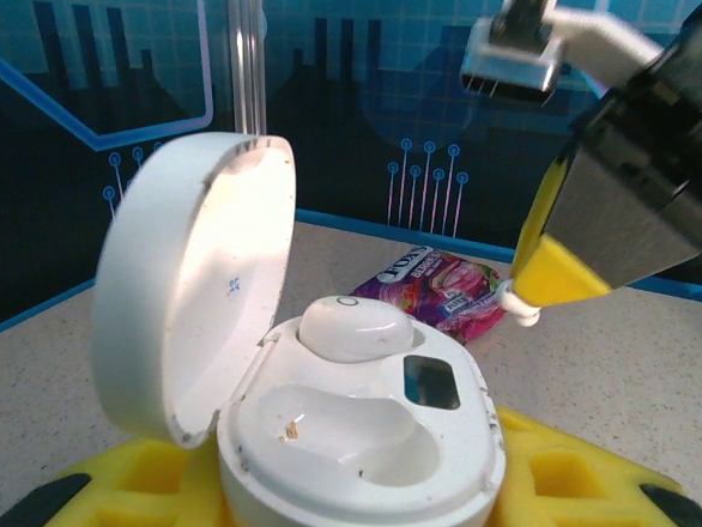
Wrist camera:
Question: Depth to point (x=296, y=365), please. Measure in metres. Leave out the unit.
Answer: 0.072

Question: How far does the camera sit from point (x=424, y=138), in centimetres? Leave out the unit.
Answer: 69.7

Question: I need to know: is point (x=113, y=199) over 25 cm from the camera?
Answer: yes

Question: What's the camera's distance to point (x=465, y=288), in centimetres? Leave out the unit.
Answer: 48.9

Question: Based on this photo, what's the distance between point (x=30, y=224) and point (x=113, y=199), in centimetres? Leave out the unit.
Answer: 10.8

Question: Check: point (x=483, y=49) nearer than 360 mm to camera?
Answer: yes

